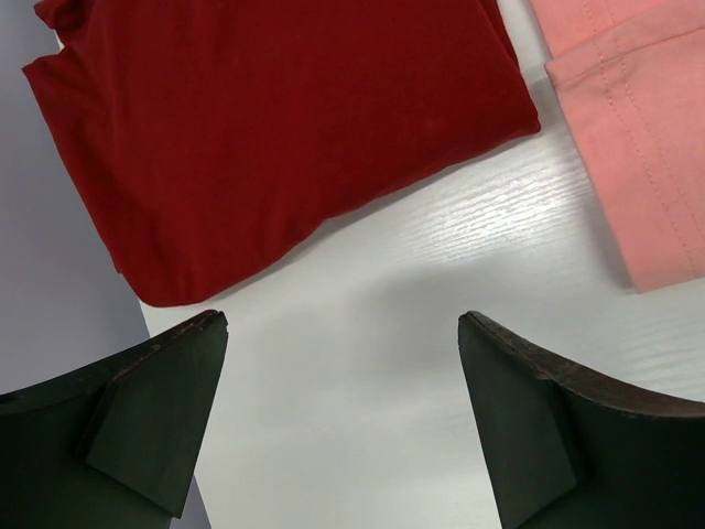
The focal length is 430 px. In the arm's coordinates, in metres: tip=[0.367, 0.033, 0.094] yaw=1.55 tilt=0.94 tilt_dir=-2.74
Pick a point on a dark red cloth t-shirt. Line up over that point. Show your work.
Dark red cloth t-shirt: at (218, 126)
Going straight down, the gripper lands at: (419, 293)
Offset right in the picture ≈ -0.105 m
Offset up in the picture ≈ 0.090 m
Picture right, in the arm's axes = (cos(yaw), sin(yaw)) = (cos(1.55), sin(1.55)) = (0.021, 1.000)
Picture up, in the arm's axes = (-sin(yaw), cos(yaw)) = (-1.000, 0.021)
Move = offset right × picture right + offset up × picture up = -0.105 × (0.021, 1.000) + 0.090 × (-1.000, 0.021) = (-0.092, -0.103) m
New position = tip + move = (0.367, 0.033) + (-0.092, -0.103) = (0.275, -0.070) m
Length of the move = √((-0.092)² + (-0.103)²) = 0.138 m
Lined up before moving (within 0.02 m)? 0.138 ≥ 0.02, so no
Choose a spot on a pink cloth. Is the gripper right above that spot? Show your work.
Pink cloth: at (630, 83)
Going straight down, the gripper lands at: (419, 293)
Offset right in the picture ≈ 0.087 m
Offset up in the picture ≈ 0.084 m
Picture right, in the arm's axes = (cos(yaw), sin(yaw)) = (cos(1.55), sin(1.55)) = (0.021, 1.000)
Picture up, in the arm's axes = (-sin(yaw), cos(yaw)) = (-1.000, 0.021)
Move = offset right × picture right + offset up × picture up = 0.087 × (0.021, 1.000) + 0.084 × (-1.000, 0.021) = (-0.082, 0.089) m
New position = tip + move = (0.367, 0.033) + (-0.082, 0.089) = (0.285, 0.122) m
Length of the move = √((-0.082)² + 0.089²) = 0.121 m
Lined up (within 0.02 m)? 0.121 ≥ 0.02, so no
